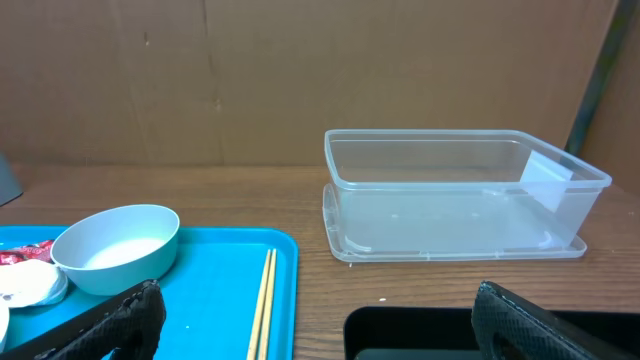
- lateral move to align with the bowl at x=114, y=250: 25 cm left
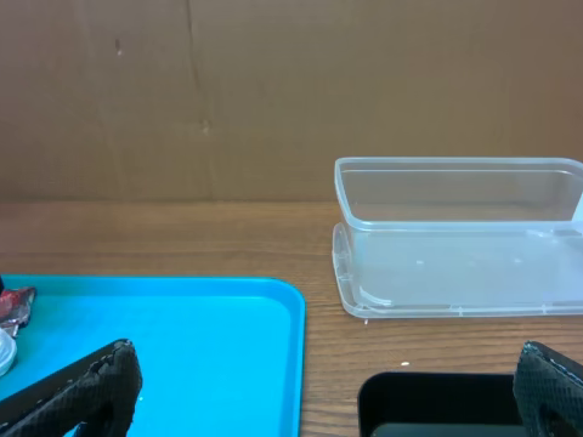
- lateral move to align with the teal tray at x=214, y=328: 11 cm left
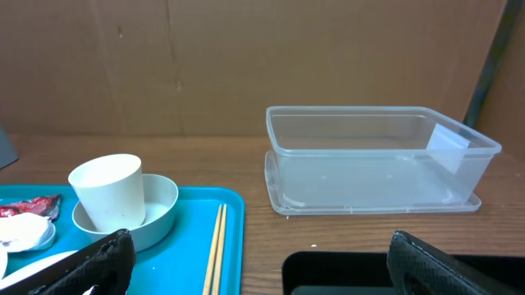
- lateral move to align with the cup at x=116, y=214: 17 cm left
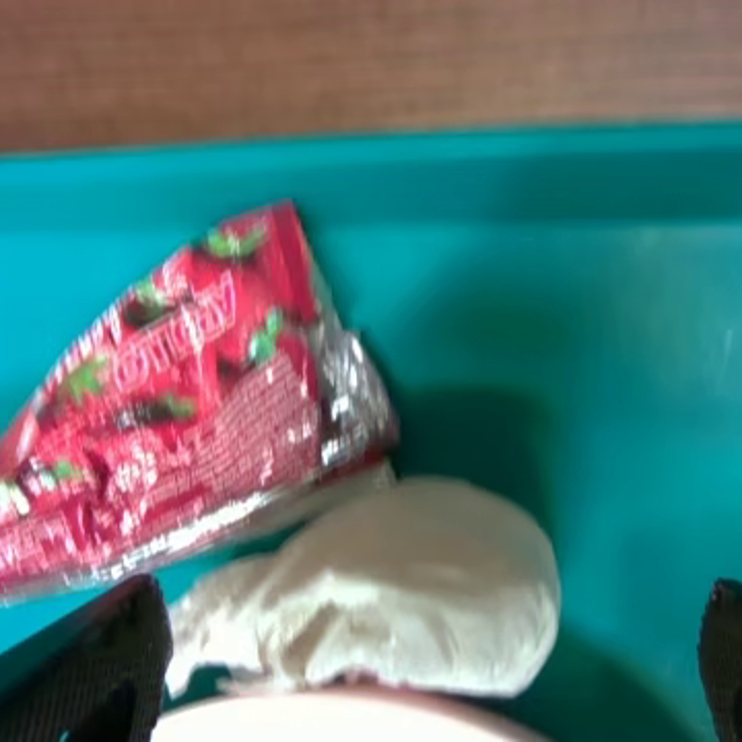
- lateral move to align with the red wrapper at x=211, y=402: 5 cm left
